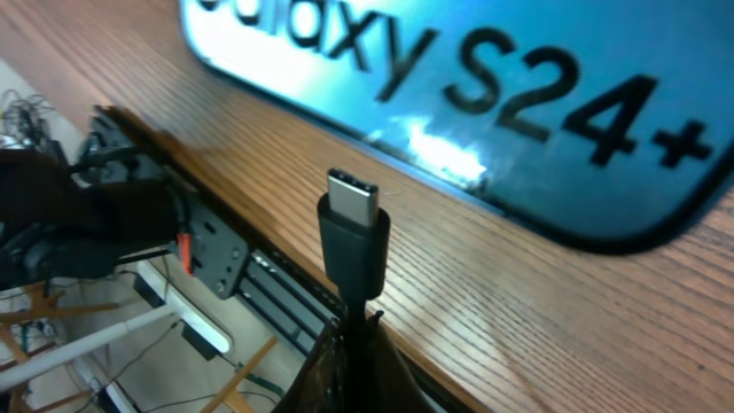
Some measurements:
In camera coordinates, the spot at pixel x=368, y=103 has a depth of 270 millimeters.
The range from the camera to the spot at pixel x=411, y=271 is 275 millimeters.
The distance from the spot at pixel x=192, y=384 to the spot at pixel x=251, y=127 is 1885 millimeters.
